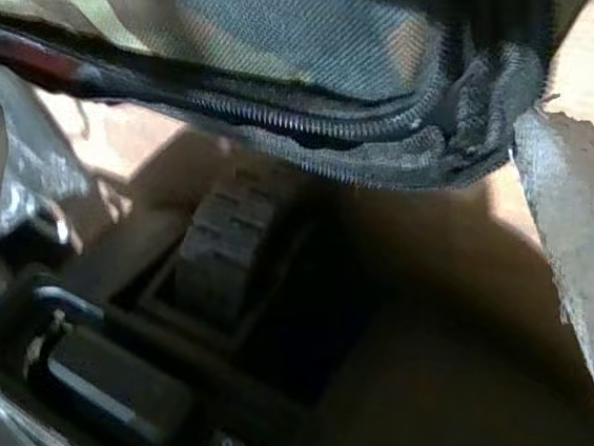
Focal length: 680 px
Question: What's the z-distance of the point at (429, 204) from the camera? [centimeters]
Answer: roughly 44.9 centimeters

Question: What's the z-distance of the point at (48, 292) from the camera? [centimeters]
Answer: roughly 44.3 centimeters

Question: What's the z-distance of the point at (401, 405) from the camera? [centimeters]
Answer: roughly 45.9 centimeters

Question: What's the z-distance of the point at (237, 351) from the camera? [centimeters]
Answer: roughly 41.6 centimeters

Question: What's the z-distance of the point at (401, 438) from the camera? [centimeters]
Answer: roughly 44.4 centimeters

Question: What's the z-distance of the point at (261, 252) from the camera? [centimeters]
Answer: roughly 43.5 centimeters

